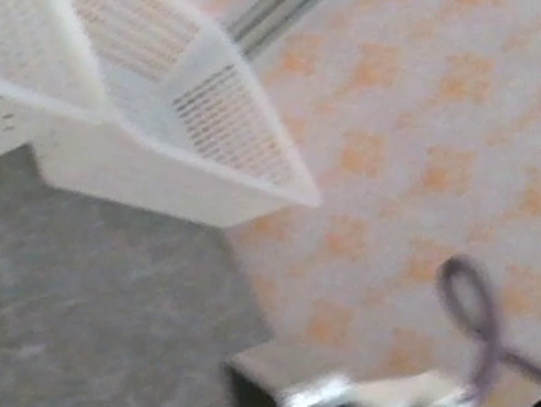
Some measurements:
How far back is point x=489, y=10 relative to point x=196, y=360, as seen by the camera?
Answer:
About 182 mm
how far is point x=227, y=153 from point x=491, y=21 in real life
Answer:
About 292 mm
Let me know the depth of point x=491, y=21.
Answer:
About 796 mm
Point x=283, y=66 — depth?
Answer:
About 898 mm
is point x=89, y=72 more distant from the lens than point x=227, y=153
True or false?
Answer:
False
